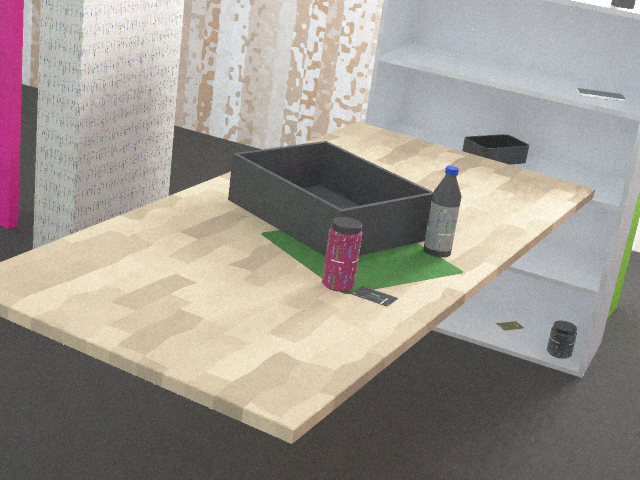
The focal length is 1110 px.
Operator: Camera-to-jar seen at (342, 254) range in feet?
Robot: 7.5
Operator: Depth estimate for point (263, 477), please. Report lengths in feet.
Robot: 9.5
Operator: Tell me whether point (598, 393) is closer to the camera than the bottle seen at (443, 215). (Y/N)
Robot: N
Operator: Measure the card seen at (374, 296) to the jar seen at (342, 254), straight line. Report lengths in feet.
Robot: 0.4
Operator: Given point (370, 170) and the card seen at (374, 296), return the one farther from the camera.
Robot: point (370, 170)
